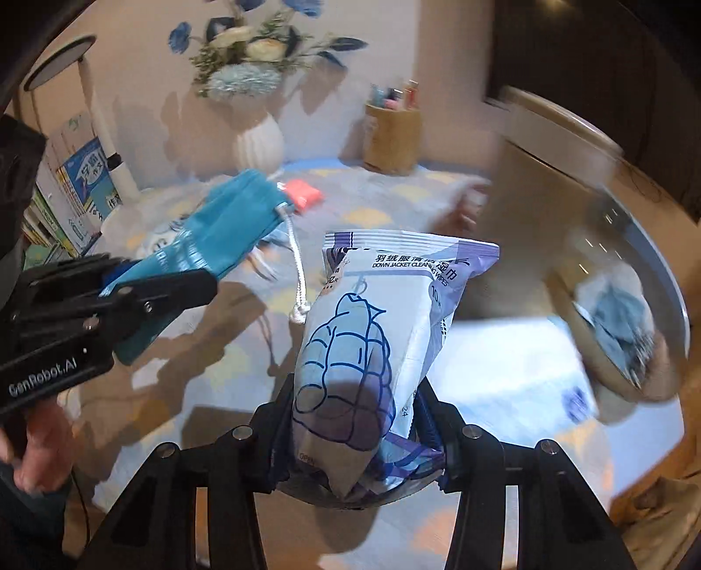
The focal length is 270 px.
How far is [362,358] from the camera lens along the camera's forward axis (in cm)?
6.6

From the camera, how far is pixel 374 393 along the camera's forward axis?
61 mm

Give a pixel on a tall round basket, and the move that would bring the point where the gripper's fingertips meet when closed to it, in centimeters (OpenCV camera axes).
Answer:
(536, 201), offset (9.7, -9.4, -1.9)

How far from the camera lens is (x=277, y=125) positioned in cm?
35.5

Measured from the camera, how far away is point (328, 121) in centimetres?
39.4

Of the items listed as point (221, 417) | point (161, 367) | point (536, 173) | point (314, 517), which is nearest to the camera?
point (536, 173)

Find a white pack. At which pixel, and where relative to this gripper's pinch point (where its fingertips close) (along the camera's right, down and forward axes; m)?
(504, 364), offset (0.097, -0.002, 0.023)

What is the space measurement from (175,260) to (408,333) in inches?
4.23

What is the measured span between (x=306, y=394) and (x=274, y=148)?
0.42 m

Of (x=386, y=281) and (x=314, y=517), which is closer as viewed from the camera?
(x=386, y=281)

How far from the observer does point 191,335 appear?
0.764ft

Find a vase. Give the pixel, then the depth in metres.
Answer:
(259, 140), 0.337 metres

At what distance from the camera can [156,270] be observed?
0.329ft

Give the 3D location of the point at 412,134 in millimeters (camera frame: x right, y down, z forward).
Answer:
(93, -270, 346)

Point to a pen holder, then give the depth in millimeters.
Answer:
[392, 136], 341 millimeters

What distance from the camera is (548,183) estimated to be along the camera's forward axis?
9.9 cm

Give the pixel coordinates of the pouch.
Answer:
(228, 219)

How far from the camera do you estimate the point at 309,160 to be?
454 millimetres

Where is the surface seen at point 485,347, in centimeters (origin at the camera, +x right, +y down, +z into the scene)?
(8.7, 2.4, 16.1)

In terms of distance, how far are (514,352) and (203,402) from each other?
0.24 meters

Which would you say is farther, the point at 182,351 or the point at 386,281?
the point at 182,351
